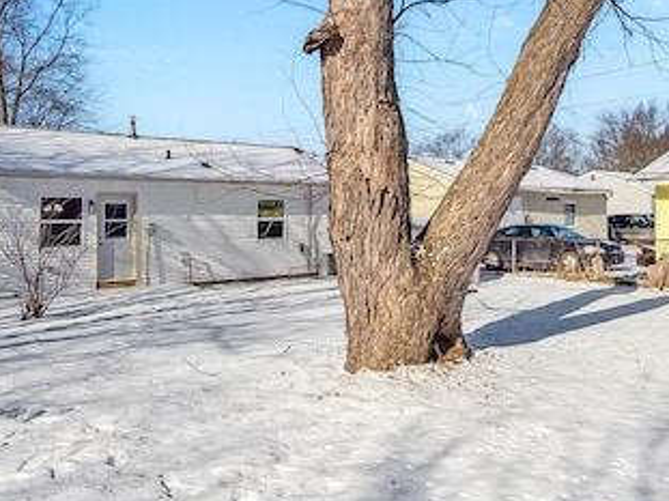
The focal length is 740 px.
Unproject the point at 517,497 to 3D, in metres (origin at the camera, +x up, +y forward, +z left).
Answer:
(-1.35, 4.05, -1.01)

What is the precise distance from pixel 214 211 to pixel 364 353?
1204cm

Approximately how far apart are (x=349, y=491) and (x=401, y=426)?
1.22 meters

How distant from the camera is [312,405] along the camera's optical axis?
592cm

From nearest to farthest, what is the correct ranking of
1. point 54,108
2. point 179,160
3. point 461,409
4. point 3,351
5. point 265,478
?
point 265,478, point 461,409, point 3,351, point 179,160, point 54,108

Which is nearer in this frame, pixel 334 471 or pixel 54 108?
pixel 334 471

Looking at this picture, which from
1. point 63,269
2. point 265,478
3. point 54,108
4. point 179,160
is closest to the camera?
point 265,478

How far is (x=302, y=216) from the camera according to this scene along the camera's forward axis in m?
19.5

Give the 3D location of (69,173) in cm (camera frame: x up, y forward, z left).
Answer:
(164, 1632, 532)

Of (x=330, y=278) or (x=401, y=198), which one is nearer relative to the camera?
(x=401, y=198)

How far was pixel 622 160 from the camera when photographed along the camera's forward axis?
56.5m

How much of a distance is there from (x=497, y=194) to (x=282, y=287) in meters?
10.8

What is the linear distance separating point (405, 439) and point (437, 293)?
1.85 meters

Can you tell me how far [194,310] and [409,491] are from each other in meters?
8.86

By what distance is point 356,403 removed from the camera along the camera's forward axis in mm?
5912

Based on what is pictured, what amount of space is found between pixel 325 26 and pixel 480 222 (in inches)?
86.5

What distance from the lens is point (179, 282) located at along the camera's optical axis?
17690 mm

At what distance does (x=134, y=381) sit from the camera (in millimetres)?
7026

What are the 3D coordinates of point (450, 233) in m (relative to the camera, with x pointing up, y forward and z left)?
(0.16, 6.59, -1.05)

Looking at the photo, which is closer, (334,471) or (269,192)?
(334,471)

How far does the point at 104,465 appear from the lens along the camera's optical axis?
15.5 feet

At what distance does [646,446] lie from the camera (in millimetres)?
4865

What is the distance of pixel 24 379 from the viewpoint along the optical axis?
7.24 m
